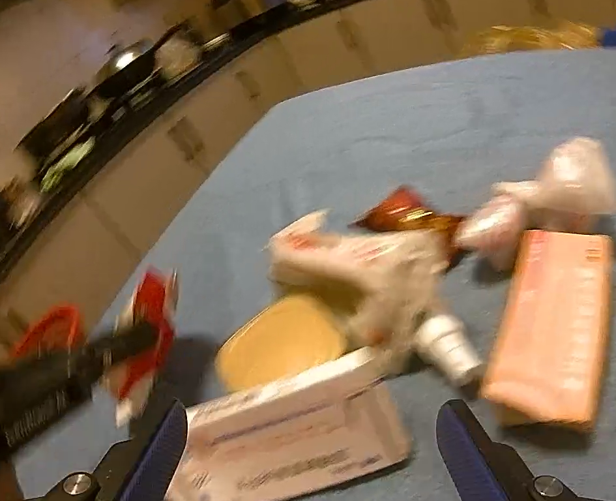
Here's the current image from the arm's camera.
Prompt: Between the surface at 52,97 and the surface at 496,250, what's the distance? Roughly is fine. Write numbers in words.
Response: one thousand six hundred seventy-eight millimetres

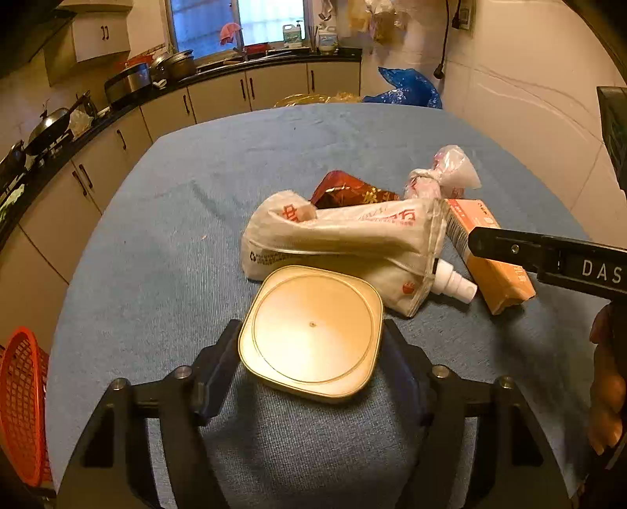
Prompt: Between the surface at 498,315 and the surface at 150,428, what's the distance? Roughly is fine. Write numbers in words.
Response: two hundred forty millimetres

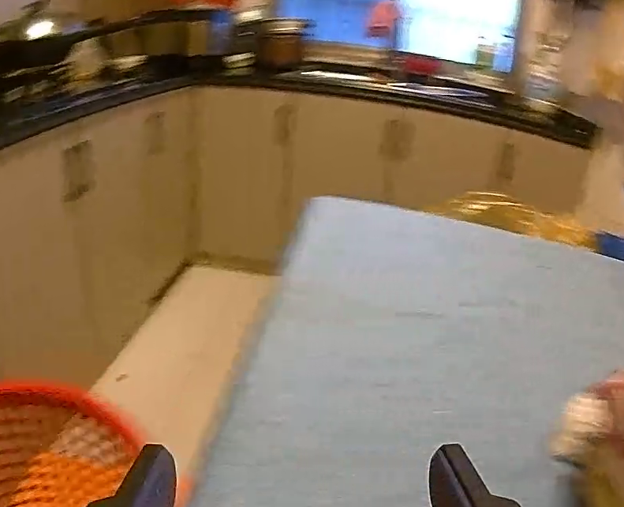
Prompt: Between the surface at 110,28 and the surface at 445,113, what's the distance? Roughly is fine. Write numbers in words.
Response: one thousand seventy-two millimetres

